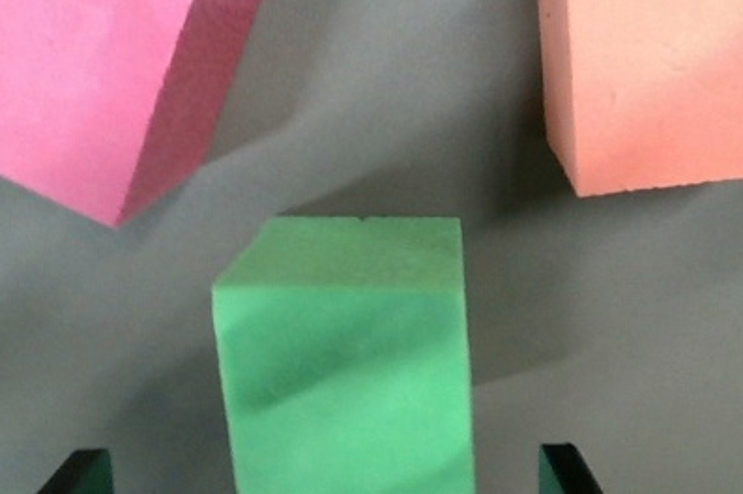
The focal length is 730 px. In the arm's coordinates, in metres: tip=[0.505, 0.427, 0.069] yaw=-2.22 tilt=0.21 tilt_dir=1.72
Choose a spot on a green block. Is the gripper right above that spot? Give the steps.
Green block: pixel (349, 367)
Spot straight below the gripper: (337, 426)
Gap right in the image ≈ 0.004 m
Gap up in the image ≈ 0.015 m
Image right, in the arm's axes = (cos(yaw), sin(yaw)) = (cos(-2.22), sin(-2.22)) = (-0.605, -0.797)
Image up, in the arm's axes = (-sin(yaw), cos(yaw)) = (0.797, -0.605)
Move = gap right × image right + gap up × image up = 0.004 × (-0.605, -0.797) + 0.015 × (0.797, -0.605) = (0.010, -0.012) m
Goal = tip + move = (0.505, 0.427) + (0.010, -0.012) = (0.515, 0.415) m
Distance to move = √(0.010² + (-0.012)²) = 0.016 m
Lined up (within 0.02 m)? 0.016 < 0.02, so yes
